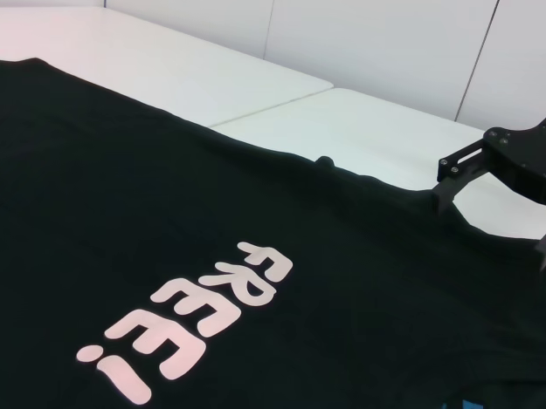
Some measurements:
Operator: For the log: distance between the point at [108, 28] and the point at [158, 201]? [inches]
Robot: My estimate is 24 in.
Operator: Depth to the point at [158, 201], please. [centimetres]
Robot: It's about 43 cm away.
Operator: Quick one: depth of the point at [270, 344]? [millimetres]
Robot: Somewhere near 312 mm.
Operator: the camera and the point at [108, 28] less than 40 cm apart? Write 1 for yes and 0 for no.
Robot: 0
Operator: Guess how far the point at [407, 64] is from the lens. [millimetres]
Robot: Roughly 832 mm.
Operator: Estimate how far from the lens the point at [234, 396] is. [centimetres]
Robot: The point at [234, 396] sits about 27 cm away.
